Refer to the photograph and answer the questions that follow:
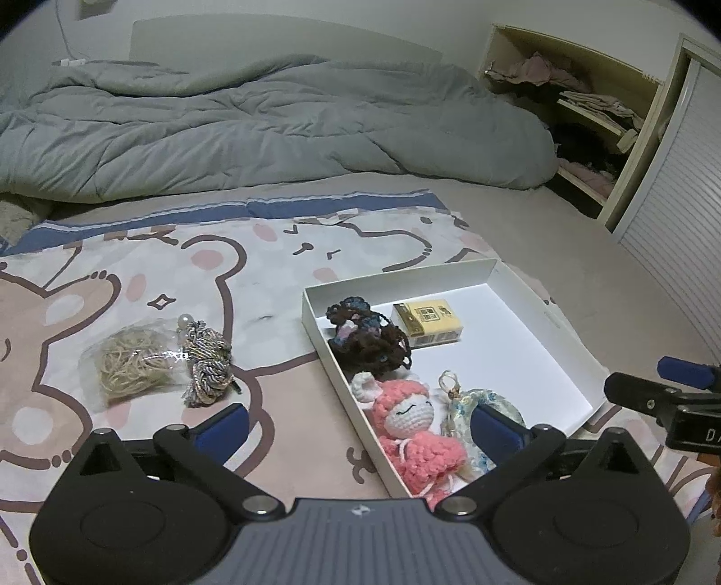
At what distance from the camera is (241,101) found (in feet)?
2.26

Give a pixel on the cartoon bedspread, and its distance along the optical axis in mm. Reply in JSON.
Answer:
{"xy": [135, 279], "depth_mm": 367}

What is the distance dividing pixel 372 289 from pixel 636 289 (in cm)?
80.4

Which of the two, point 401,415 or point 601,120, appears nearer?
point 401,415

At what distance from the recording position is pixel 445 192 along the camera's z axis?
0.77 meters

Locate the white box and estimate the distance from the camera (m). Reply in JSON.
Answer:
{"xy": [531, 318], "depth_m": 0.451}

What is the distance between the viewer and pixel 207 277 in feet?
1.31

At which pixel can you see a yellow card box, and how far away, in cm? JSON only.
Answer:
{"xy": [428, 322], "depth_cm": 38.6}

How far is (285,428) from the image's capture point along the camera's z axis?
0.964ft

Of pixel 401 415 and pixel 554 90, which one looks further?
pixel 554 90

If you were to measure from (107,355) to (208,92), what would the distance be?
816 mm

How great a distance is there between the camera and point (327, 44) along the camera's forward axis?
838 mm

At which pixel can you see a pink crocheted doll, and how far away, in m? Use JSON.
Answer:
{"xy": [412, 432], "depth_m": 0.279}

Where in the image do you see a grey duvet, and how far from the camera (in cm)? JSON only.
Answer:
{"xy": [271, 122], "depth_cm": 63.4}

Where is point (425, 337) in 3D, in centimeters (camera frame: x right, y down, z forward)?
(7.5, 0.9, 38.2)

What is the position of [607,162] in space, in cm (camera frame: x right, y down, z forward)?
(96.2, -65.2, 92.3)

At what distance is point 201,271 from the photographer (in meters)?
0.40

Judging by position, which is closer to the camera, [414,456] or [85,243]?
[414,456]

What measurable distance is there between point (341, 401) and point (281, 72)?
3.148ft

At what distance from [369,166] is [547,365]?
0.60m

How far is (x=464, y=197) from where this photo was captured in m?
0.78

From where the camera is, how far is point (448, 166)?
0.81 m
